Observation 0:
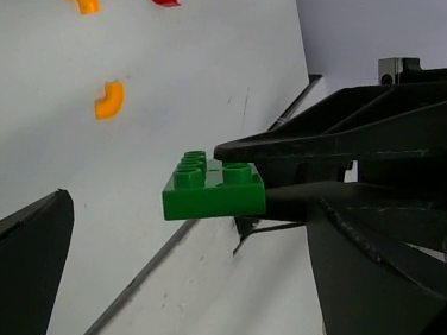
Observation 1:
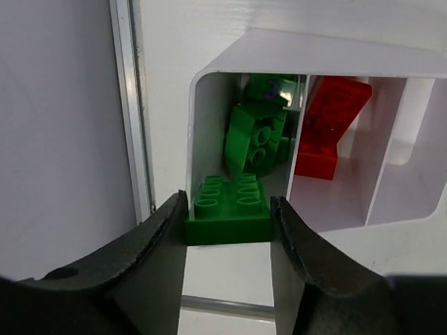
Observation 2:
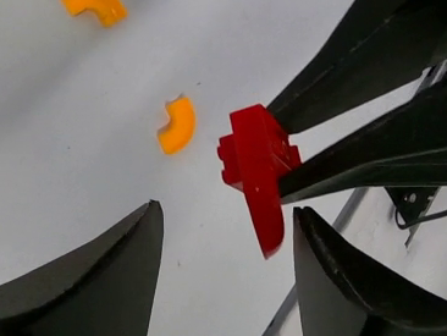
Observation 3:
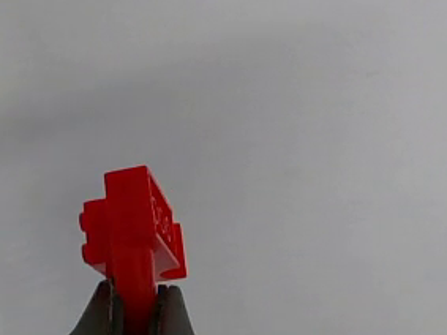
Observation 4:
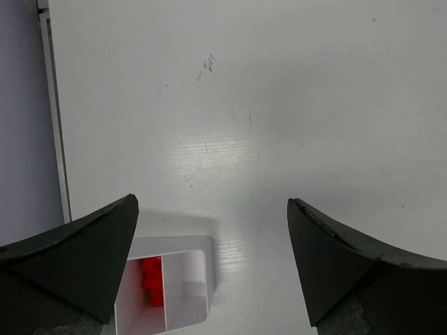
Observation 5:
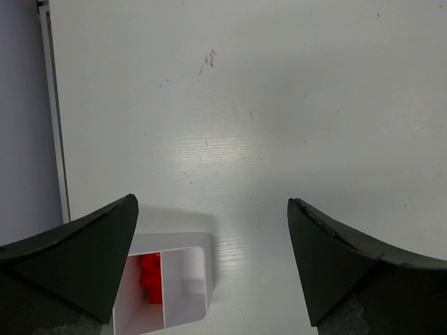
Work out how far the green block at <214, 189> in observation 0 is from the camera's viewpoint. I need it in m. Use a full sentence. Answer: Relative to the camera, the green block at <214, 189> in observation 0 sits at a depth of 0.141m.
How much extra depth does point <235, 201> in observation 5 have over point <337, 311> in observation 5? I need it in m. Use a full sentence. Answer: The depth gap between point <337, 311> in observation 5 and the farther point <235, 201> in observation 5 is 0.315m.
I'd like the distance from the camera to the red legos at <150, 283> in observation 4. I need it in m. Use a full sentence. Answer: Relative to the camera, the red legos at <150, 283> in observation 4 sits at a depth of 0.374m.
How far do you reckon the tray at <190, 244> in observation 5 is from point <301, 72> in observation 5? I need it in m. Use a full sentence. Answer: The straight-line distance between the tray at <190, 244> in observation 5 and point <301, 72> in observation 5 is 0.285m.
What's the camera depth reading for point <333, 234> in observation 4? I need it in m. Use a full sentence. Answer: Point <333, 234> in observation 4 lies at roughly 0.093m from the camera.
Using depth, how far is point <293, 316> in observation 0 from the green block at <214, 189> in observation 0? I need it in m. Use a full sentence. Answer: Point <293, 316> in observation 0 and the green block at <214, 189> in observation 0 are 0.814m apart.
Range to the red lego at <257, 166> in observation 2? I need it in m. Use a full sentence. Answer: Relative to the camera, the red lego at <257, 166> in observation 2 sits at a depth of 0.130m.
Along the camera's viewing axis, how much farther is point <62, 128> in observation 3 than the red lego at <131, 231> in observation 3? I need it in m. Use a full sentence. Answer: The extra depth of point <62, 128> in observation 3 over the red lego at <131, 231> in observation 3 is 0.180m.
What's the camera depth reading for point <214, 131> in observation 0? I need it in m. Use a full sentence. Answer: The scene depth at point <214, 131> in observation 0 is 0.608m.
